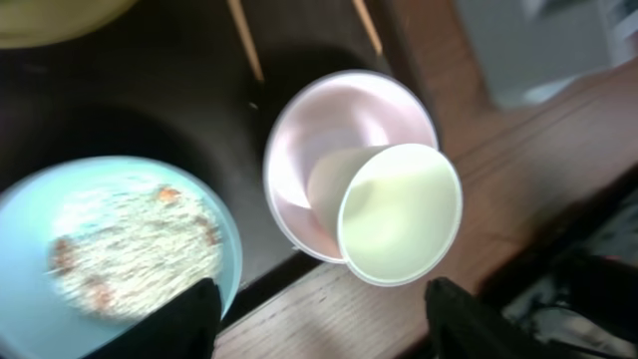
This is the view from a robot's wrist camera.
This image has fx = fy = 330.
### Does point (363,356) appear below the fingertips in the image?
Yes.

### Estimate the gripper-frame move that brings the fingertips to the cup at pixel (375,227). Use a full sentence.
The fingertips will meet the cup at pixel (375,227) after a gripper-frame move of 38 mm to the right, 56 mm down and 115 mm forward.

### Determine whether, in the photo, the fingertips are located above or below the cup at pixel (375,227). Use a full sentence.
In the photo, the fingertips are below the cup at pixel (375,227).

